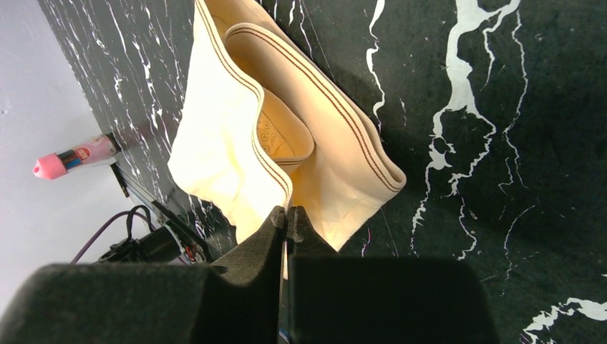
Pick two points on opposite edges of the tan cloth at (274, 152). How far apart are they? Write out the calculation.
Physical span ≈ 14.9 cm
Endpoints: (189, 64), (352, 233)
Apparent span = sqrt((352 - 189)^2 + (233 - 64)^2) = 235 px
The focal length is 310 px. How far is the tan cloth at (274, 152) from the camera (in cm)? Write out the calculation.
Depth = focal length * physical span / apparent span = 310 * 14.9 / 235 = 19.7 cm
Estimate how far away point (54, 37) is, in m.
0.561
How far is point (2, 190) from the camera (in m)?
0.586
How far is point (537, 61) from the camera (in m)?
0.097
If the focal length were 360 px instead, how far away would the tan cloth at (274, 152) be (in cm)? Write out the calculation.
Depth = focal length * physical span / apparent span = 360 * 14.9 / 235 = 22.8 cm
